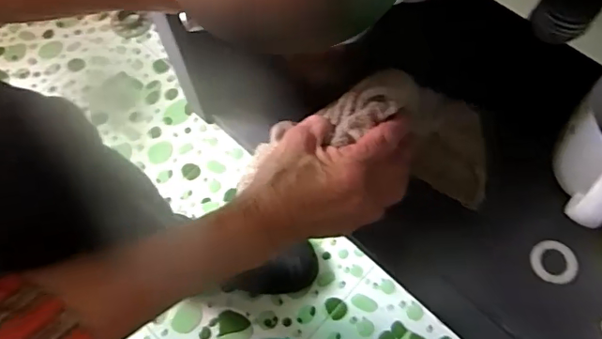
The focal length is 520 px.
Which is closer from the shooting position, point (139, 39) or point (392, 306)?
point (392, 306)

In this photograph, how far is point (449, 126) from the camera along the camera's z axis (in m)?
0.458

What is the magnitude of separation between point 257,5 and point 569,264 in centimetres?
31.0

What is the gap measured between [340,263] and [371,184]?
1.203 feet

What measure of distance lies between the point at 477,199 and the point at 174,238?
248 mm

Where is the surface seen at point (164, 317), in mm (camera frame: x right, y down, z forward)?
(-186, 201, 710)

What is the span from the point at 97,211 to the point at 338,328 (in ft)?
1.390

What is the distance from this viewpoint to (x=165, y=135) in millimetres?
832

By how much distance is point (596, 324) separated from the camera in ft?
1.304

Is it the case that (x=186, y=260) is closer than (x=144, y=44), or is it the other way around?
(x=186, y=260)

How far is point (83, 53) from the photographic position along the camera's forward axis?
913 mm

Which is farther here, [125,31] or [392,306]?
[125,31]

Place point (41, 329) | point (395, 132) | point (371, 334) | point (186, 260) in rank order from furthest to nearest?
point (371, 334)
point (395, 132)
point (186, 260)
point (41, 329)

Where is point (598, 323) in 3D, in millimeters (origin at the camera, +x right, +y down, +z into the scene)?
(225, 116, 397)

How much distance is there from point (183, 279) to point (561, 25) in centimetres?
30.5

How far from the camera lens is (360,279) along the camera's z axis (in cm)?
72.4

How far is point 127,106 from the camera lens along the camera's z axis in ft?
2.812

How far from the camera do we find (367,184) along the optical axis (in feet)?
1.265

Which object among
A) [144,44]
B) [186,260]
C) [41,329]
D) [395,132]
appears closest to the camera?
[41,329]

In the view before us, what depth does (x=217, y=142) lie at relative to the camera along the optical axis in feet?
2.680

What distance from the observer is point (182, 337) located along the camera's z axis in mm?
699

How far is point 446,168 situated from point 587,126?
11.0cm

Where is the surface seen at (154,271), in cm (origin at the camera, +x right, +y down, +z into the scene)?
(-9.0, 6.3, 32.0)
